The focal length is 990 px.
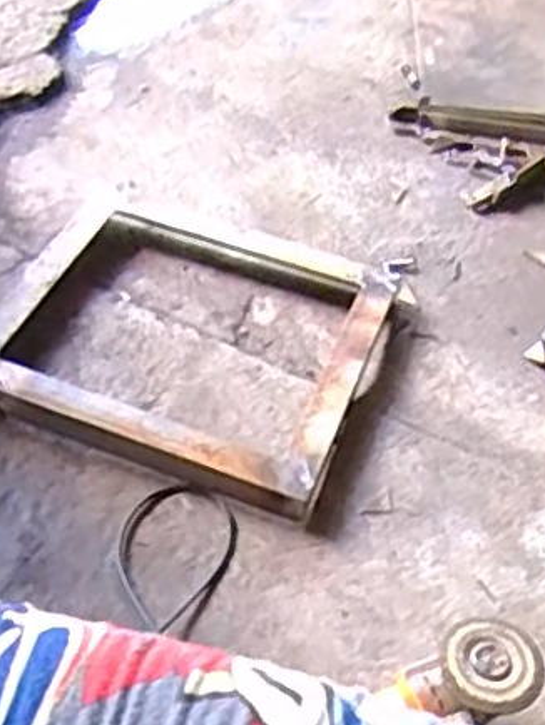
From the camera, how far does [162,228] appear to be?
1.265 meters

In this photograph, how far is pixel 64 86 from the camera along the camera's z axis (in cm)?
149.9

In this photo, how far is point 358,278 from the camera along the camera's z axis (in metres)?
1.202

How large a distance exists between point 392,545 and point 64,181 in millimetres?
679

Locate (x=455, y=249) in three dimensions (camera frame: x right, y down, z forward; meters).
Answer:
(0.237, -0.145, 1.303)

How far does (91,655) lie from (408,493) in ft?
2.711

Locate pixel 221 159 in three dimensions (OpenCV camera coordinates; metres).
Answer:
(-0.071, -0.280, 1.387)

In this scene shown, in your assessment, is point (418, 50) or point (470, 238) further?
point (418, 50)

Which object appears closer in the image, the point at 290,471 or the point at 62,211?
the point at 290,471

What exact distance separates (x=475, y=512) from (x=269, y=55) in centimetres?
88.7

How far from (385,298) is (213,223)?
0.866ft

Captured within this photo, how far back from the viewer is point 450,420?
43.70 inches

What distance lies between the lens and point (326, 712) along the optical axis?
205mm

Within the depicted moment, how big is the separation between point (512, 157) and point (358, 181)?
224 mm

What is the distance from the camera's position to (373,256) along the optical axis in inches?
50.15

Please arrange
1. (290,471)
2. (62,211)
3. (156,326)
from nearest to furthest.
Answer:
(290,471) → (156,326) → (62,211)

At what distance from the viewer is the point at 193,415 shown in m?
1.051

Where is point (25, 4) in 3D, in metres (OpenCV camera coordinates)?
(-0.397, -0.574, 1.610)

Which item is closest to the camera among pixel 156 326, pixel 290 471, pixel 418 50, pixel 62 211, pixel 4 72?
pixel 290 471

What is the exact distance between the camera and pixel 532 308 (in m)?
1.240

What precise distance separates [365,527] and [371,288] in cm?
31.0

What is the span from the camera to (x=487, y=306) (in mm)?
1243

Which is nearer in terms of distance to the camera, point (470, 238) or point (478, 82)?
point (470, 238)
